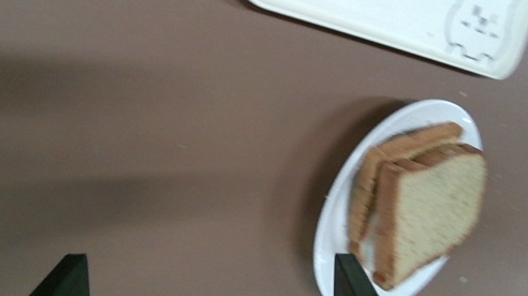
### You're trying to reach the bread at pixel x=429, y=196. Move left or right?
To grasp the bread at pixel x=429, y=196, the jaws have to slide right.

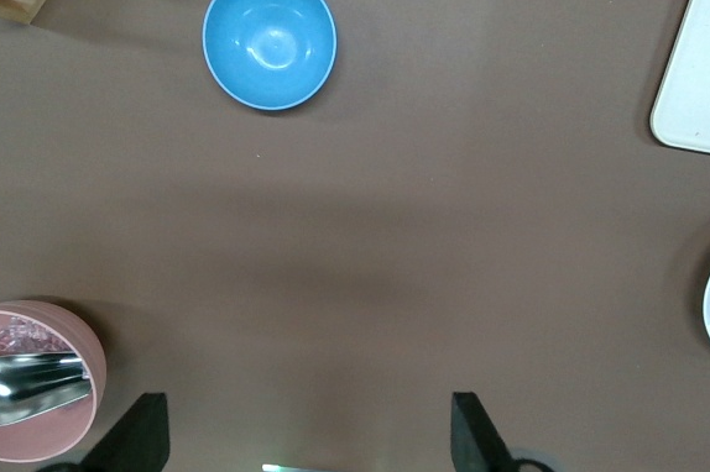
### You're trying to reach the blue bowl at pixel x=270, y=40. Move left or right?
To grasp the blue bowl at pixel x=270, y=40, the jaws have to slide left.

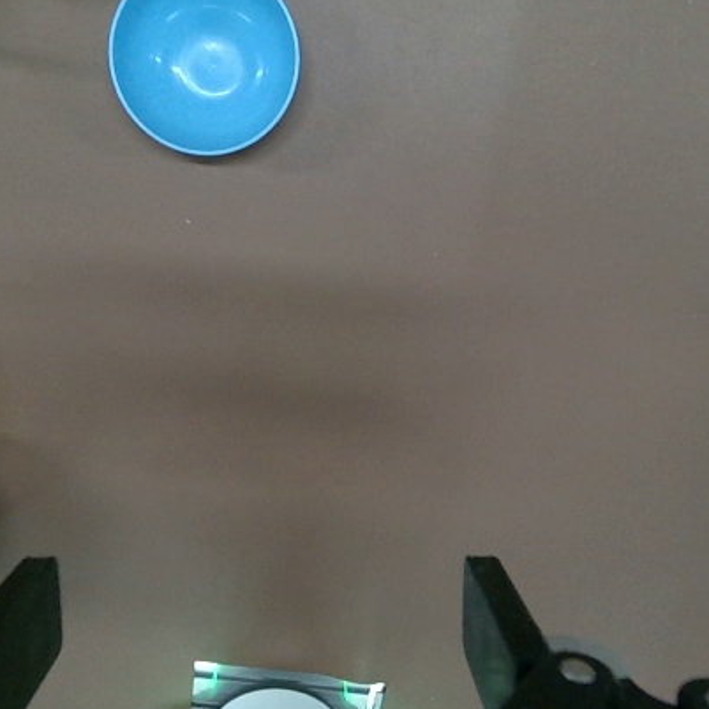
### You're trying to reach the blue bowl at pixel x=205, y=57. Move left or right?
To grasp the blue bowl at pixel x=205, y=57, the jaws have to slide left.

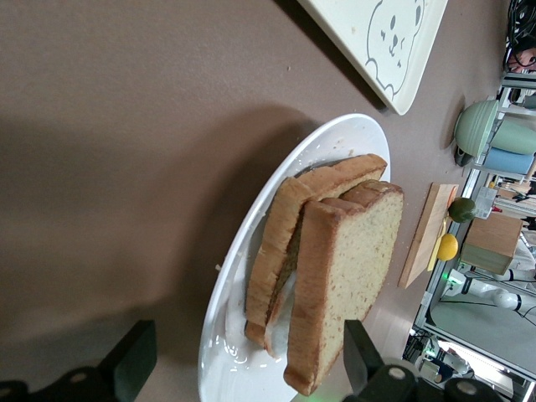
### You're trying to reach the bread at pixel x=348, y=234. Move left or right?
To grasp the bread at pixel x=348, y=234, the jaws have to slide right.

